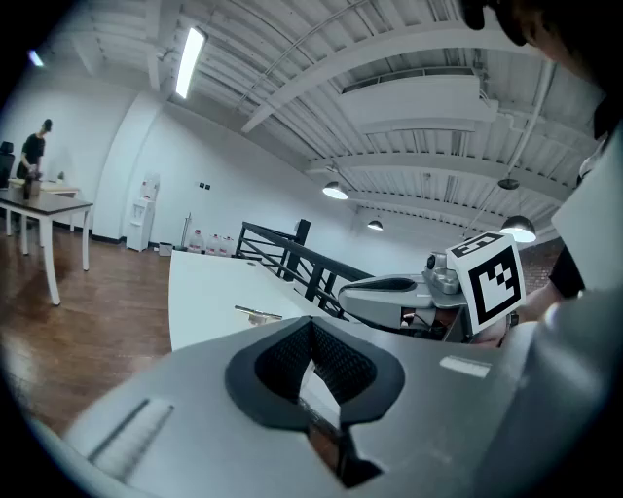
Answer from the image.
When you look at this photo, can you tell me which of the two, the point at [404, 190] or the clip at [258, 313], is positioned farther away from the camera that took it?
The point at [404, 190]

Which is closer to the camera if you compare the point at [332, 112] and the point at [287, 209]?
The point at [332, 112]

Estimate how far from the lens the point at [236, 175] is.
~9.2 feet

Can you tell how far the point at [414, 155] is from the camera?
~7.0 feet

